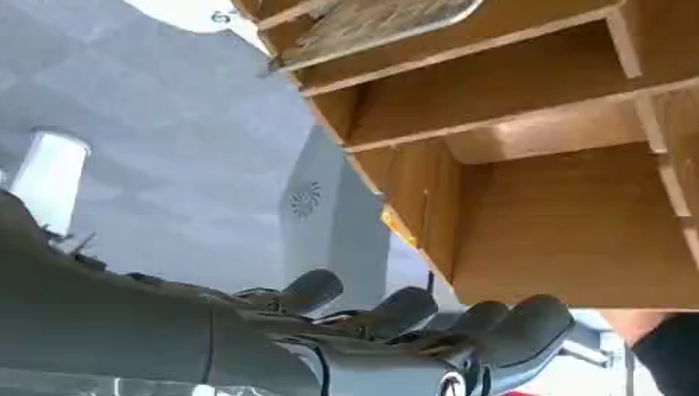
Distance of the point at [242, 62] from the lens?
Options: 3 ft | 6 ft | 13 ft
6 ft
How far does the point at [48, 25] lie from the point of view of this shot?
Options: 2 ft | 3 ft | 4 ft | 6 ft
6 ft
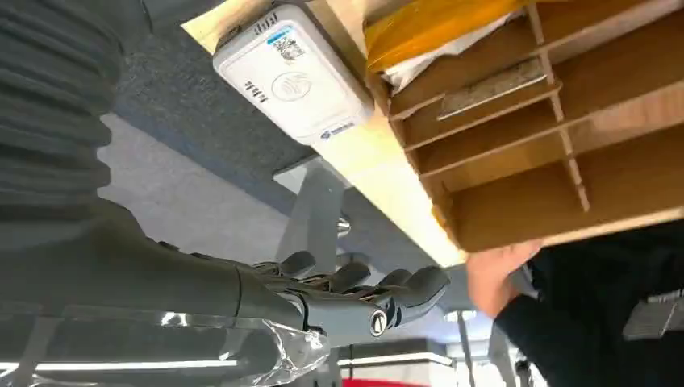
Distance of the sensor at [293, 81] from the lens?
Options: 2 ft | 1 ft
1 ft
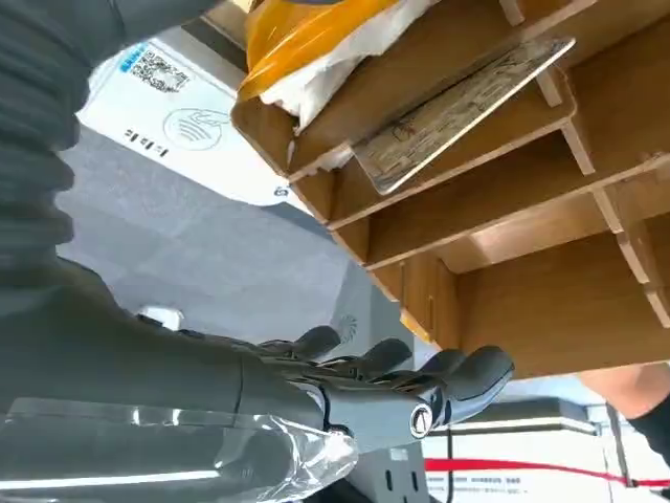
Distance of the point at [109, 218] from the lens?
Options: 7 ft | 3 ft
7 ft
